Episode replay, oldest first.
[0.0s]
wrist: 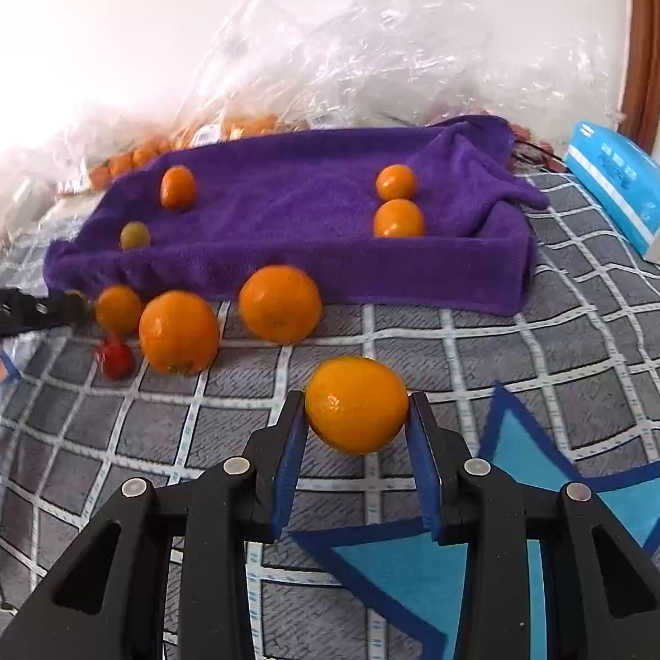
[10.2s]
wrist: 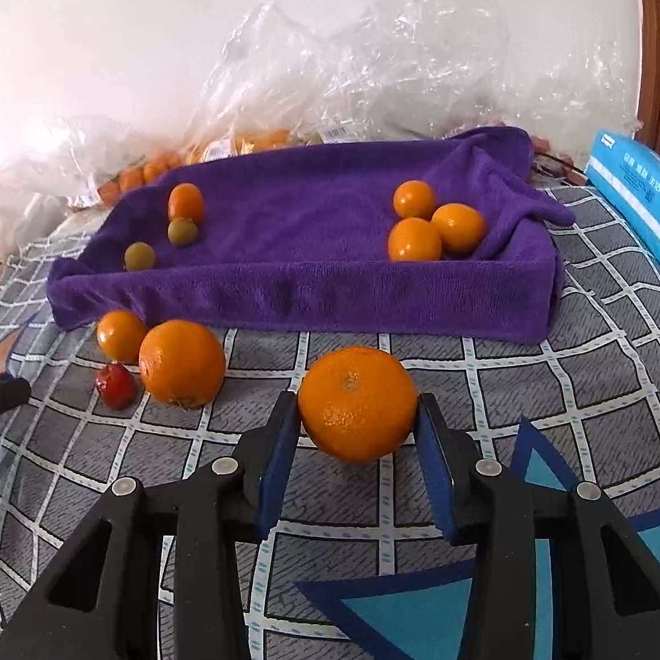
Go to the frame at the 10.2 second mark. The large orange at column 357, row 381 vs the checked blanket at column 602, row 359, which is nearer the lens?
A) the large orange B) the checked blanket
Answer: A
